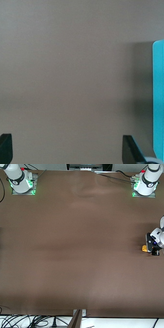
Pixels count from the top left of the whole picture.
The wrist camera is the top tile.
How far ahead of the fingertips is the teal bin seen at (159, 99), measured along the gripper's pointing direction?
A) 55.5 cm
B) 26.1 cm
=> B
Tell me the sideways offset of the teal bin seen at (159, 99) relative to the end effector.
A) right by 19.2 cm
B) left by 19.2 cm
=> A
